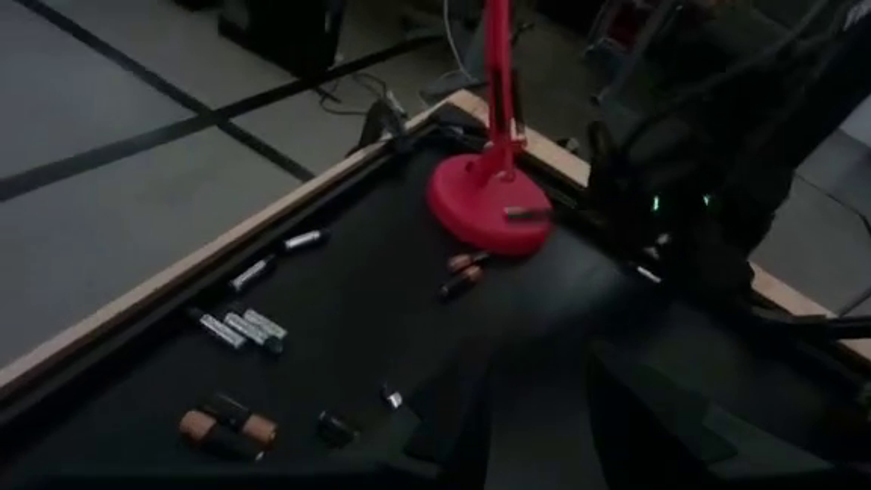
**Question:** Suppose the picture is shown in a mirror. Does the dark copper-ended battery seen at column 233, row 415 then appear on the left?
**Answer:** No.

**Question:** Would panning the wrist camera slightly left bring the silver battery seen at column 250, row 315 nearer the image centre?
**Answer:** Yes.

